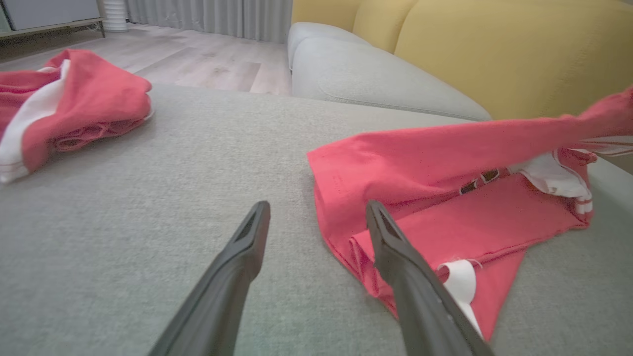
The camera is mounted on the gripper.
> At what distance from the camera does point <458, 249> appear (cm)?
17.6 cm
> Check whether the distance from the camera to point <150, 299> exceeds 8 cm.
Yes
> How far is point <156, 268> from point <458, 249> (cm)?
20.3 cm
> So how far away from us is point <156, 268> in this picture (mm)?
143 mm
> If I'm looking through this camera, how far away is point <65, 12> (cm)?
161.3 cm
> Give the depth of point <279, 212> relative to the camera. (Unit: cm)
18.7 cm
